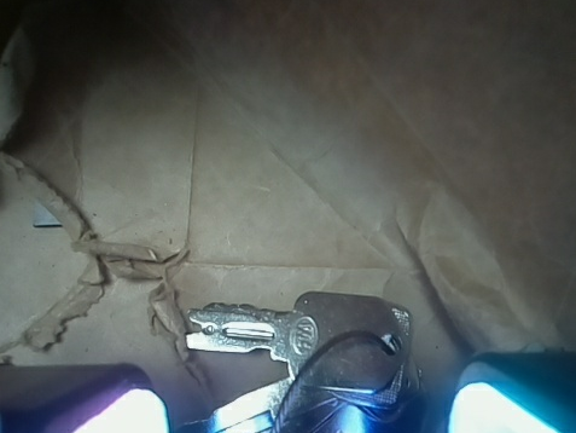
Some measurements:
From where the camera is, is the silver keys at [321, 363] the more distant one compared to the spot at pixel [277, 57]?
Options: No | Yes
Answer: No
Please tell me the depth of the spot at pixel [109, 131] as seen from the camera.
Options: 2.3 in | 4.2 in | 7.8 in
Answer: 4.2 in
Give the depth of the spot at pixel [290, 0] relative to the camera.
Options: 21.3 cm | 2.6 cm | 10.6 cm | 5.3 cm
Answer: 10.6 cm
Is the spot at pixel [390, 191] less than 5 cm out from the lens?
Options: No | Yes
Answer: No
